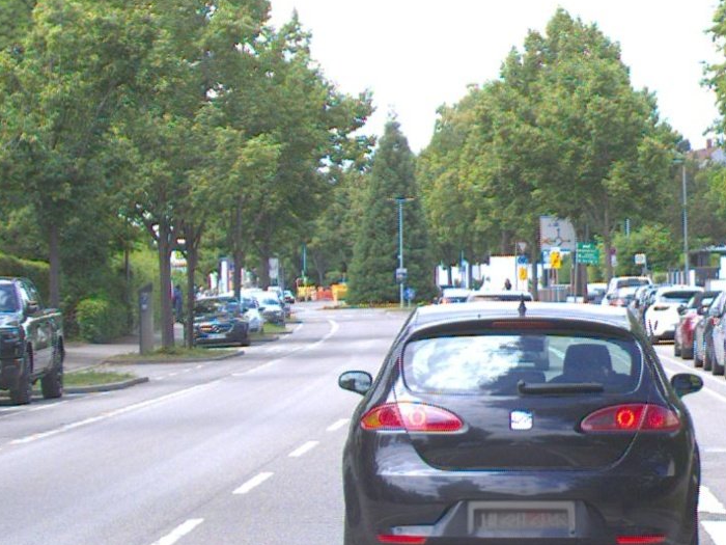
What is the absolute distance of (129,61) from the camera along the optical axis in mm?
63366

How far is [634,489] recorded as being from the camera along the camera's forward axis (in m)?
16.4

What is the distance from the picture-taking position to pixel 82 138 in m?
63.3

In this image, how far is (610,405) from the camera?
16.1 m

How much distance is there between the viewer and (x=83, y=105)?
6255cm

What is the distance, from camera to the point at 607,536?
52.6 ft
